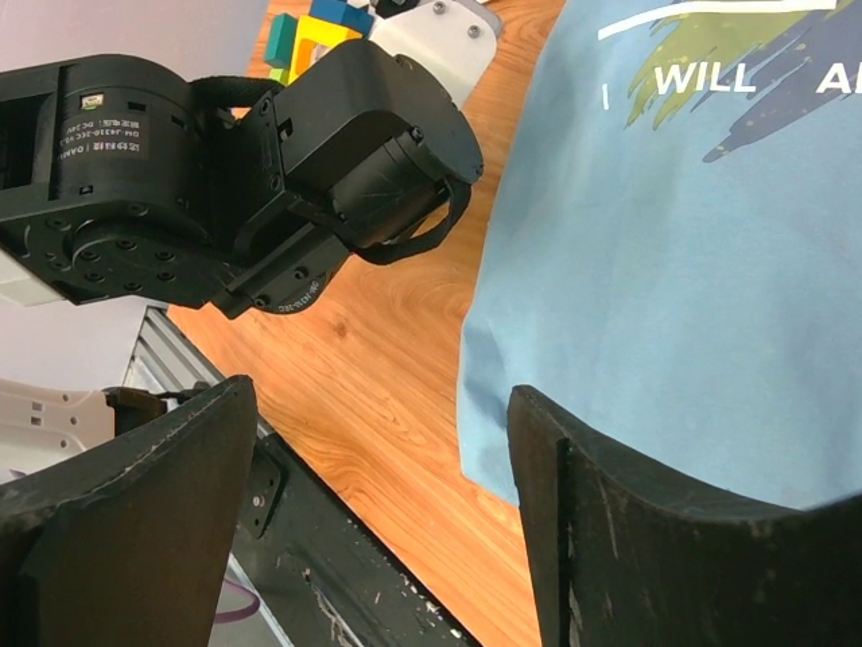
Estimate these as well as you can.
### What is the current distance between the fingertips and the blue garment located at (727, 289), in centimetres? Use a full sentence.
Distance from the claw tips to the blue garment located at (727, 289) is estimated at 17 centimetres.

